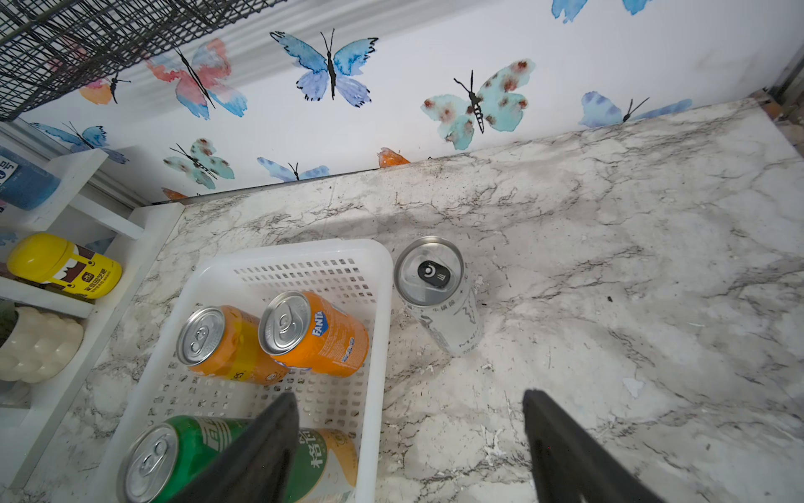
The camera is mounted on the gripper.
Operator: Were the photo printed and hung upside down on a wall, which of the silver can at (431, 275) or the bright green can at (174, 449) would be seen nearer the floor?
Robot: the silver can
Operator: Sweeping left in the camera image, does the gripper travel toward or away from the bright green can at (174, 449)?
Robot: toward
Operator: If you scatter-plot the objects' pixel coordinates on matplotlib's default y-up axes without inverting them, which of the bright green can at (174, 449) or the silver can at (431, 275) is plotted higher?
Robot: the bright green can
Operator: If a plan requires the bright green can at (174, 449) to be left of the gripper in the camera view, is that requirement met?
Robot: yes
